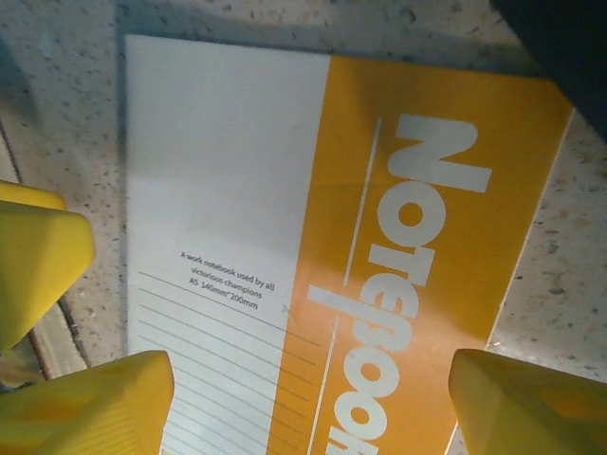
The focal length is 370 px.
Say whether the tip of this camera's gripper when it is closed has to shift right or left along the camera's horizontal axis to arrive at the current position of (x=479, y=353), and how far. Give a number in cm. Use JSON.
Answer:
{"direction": "right", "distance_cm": 3.9}

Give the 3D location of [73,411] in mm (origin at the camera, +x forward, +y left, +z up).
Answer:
(68, 43, -33)

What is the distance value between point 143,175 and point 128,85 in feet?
0.109

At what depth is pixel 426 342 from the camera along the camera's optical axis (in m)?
0.112

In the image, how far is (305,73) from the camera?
0.355 feet

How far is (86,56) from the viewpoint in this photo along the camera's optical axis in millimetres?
141

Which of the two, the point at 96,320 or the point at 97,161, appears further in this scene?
the point at 96,320

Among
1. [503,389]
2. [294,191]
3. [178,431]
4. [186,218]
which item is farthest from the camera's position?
[178,431]

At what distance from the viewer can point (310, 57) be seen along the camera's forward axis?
10.7 cm

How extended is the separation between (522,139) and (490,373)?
0.056 meters

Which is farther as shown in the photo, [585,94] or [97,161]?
[97,161]

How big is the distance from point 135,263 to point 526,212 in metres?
0.145

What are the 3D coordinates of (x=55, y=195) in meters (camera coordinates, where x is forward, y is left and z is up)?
(0.150, 0.102, 0.015)

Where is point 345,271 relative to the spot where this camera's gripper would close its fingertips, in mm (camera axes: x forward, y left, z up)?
(25, -12, 22)

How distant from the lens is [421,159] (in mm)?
101

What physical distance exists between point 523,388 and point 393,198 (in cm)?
5.6

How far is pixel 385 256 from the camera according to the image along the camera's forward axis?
4.40 inches

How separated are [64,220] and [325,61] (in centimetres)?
8.5

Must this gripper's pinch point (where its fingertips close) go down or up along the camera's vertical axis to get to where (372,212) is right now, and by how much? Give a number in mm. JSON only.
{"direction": "up", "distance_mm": 40}

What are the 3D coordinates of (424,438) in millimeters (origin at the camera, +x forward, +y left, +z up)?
(121, -39, -68)

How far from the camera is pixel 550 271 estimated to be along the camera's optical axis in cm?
9.5

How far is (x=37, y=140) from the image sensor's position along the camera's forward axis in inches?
6.49

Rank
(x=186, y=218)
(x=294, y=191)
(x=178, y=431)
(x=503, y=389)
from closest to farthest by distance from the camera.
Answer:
(x=503, y=389), (x=294, y=191), (x=186, y=218), (x=178, y=431)

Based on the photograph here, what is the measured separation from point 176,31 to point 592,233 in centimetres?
13.5

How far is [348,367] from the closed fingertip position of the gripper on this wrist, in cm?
3.8

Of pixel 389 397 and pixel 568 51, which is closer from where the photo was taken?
pixel 568 51

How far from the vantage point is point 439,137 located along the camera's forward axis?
0.098 m
